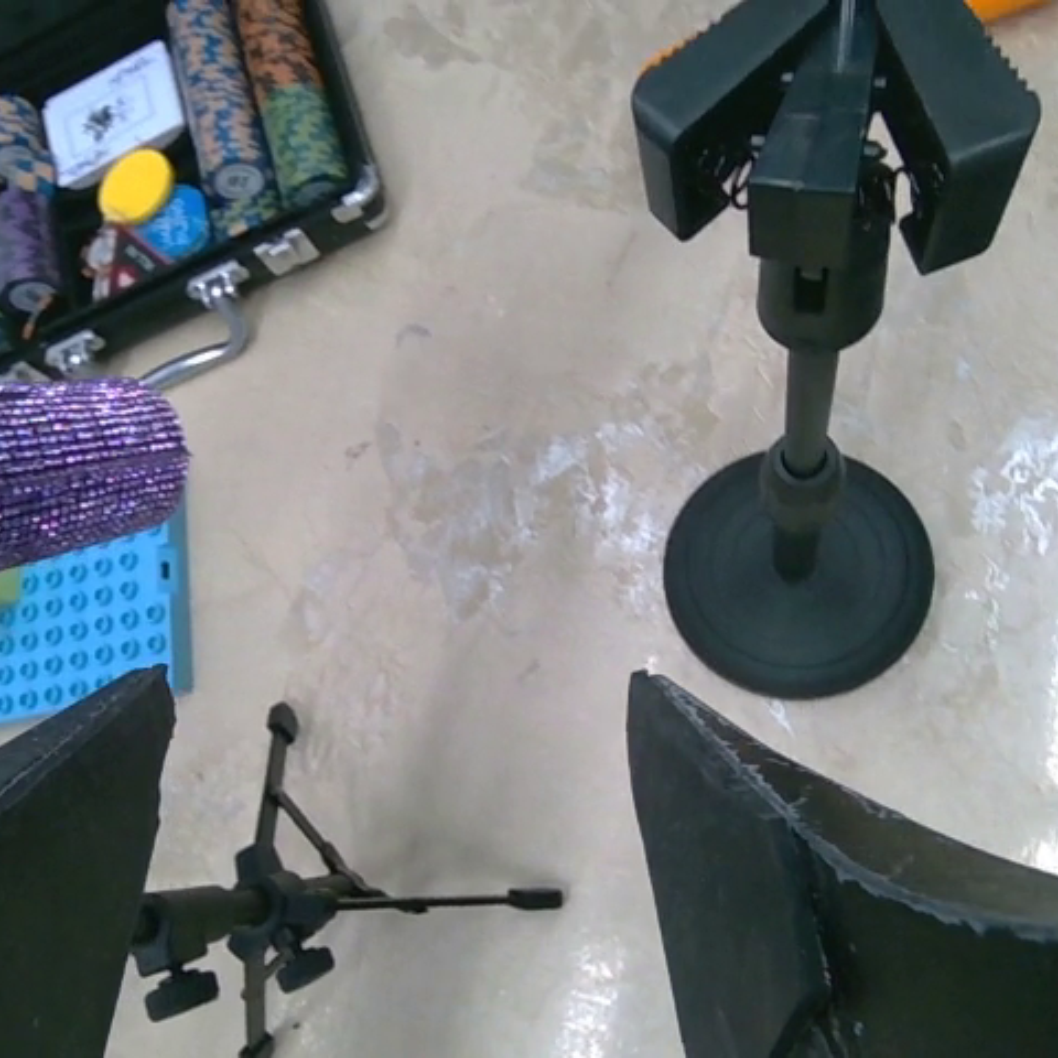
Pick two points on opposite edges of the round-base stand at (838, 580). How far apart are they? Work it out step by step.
True span: about 10.9 cm
Endpoints: (666, 568), (934, 588)
Span in pixels = sqrt((934 - 666)^2 + (588 - 568)^2) = 269 px
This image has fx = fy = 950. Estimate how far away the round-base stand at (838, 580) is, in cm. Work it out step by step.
Depth = focal length * true span / span in pixels = 950 * 10.9 / 269 = 38.5 cm
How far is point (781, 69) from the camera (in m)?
0.13
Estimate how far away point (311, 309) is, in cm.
53.4
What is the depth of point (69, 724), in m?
0.11
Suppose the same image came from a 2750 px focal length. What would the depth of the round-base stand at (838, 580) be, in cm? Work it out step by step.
Depth = focal length * true span / span in pixels = 2750 * 10.9 / 269 = 111.4 cm
